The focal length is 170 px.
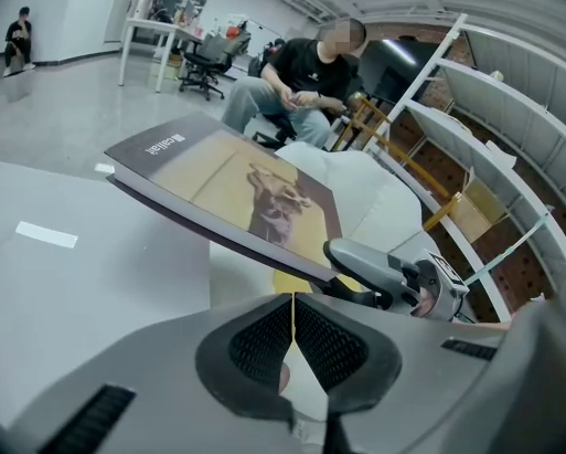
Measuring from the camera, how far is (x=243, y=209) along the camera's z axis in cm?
14.4

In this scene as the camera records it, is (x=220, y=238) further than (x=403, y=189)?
No

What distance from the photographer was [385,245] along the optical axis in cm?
52.0

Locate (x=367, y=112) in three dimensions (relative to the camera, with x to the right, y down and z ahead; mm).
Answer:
(944, -1275, 1474)

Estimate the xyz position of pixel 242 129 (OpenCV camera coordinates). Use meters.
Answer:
(-0.236, -0.543, 0.837)

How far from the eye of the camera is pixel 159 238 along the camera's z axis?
0.608ft

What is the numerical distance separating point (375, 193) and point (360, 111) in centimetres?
57.1

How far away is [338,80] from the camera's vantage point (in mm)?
794

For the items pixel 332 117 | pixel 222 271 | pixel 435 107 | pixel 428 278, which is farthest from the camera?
pixel 435 107

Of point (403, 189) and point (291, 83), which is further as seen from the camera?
point (291, 83)

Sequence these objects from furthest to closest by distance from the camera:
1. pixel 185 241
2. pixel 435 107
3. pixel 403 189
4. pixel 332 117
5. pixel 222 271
pixel 435 107 → pixel 332 117 → pixel 403 189 → pixel 222 271 → pixel 185 241

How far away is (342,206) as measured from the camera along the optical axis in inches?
20.92

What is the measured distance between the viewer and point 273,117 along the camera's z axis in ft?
3.174

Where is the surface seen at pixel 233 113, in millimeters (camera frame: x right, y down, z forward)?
(-266, -584, 737)

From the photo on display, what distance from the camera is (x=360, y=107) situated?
0.718 m

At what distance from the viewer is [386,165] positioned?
0.966 meters

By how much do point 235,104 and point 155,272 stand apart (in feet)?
2.829

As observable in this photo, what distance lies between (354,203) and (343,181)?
84 mm

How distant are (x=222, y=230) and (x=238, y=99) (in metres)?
0.857

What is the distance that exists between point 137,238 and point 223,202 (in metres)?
0.136

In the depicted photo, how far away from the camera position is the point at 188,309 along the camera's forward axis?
0.526ft

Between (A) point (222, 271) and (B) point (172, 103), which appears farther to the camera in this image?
(B) point (172, 103)

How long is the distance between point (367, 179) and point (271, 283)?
1.433 feet
